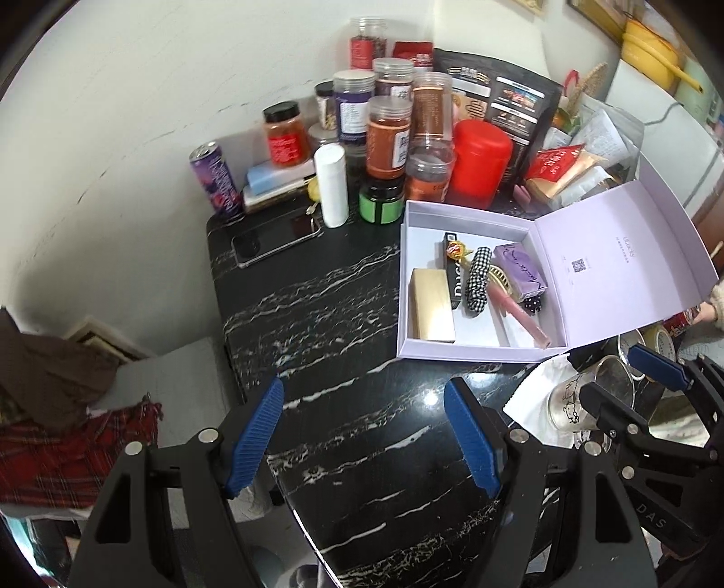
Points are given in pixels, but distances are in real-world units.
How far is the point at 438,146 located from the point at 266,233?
0.997ft

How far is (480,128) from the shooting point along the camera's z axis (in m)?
0.344

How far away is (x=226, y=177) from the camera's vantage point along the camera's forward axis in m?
0.391

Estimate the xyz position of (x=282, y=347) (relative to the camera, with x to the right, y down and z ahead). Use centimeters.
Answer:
(-10.2, 5.3, 34.7)

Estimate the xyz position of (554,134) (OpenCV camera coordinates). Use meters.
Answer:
(0.451, -0.400, 0.432)

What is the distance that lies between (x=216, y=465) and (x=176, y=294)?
0.680 metres

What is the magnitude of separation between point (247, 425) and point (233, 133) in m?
0.471

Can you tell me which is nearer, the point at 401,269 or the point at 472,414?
the point at 472,414

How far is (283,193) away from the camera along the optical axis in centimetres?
45.2

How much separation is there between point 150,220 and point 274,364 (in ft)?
1.272

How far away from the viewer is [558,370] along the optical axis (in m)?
0.318

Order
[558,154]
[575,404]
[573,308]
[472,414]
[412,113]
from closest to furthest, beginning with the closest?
1. [472,414]
2. [575,404]
3. [573,308]
4. [412,113]
5. [558,154]

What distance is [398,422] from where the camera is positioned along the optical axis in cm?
30.3

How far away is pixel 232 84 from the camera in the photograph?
29.2 centimetres

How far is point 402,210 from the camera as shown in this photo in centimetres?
45.5

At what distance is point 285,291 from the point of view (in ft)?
1.263

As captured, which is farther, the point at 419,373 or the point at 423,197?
the point at 423,197

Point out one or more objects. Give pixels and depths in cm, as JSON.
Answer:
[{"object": "purple carton", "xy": [521, 270], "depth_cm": 35.0}, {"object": "black tube", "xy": [453, 272], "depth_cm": 36.4}, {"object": "pink tube", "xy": [521, 315], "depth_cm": 31.4}, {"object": "can", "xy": [216, 179], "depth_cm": 37.8}, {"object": "gold case", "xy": [432, 304], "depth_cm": 32.8}, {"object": "phone", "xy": [276, 238], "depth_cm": 42.5}]
